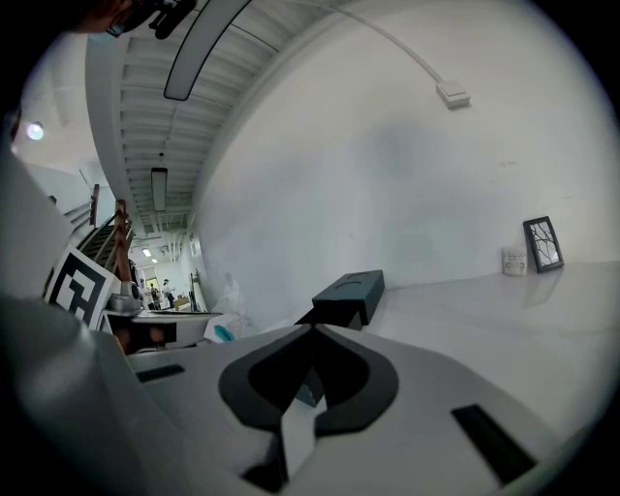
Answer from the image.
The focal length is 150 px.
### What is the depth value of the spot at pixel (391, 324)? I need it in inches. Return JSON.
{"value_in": 11.4}

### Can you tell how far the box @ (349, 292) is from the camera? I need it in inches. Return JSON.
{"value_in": 14.5}

